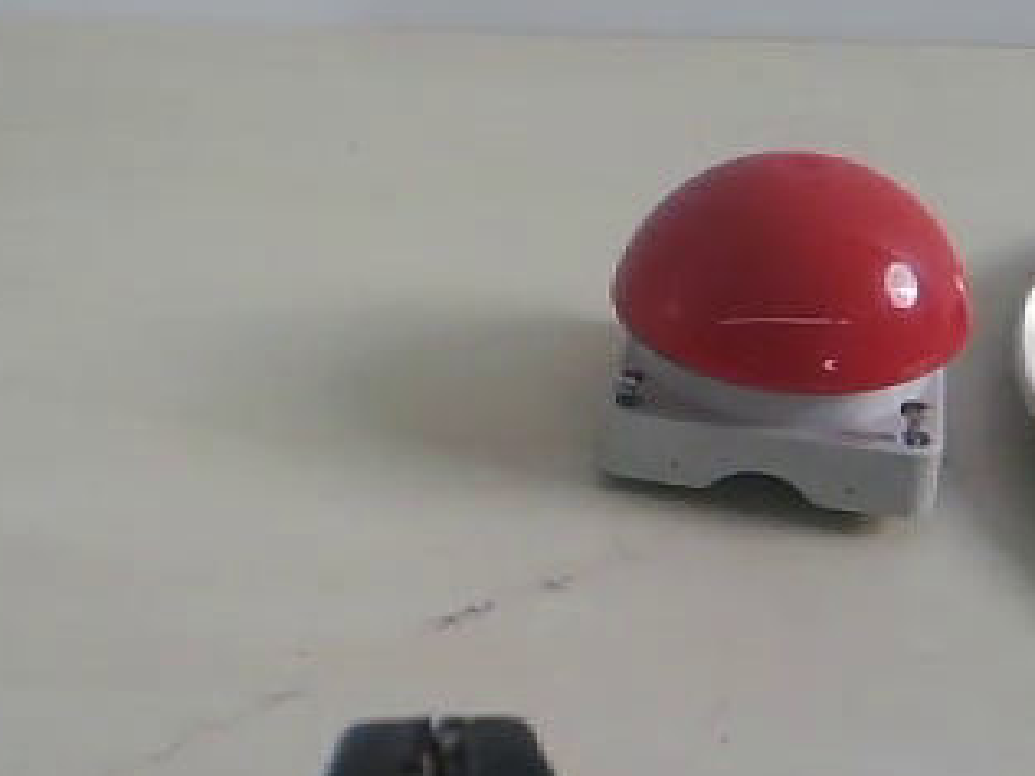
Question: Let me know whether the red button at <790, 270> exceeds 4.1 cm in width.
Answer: yes

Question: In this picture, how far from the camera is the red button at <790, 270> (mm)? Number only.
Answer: 348

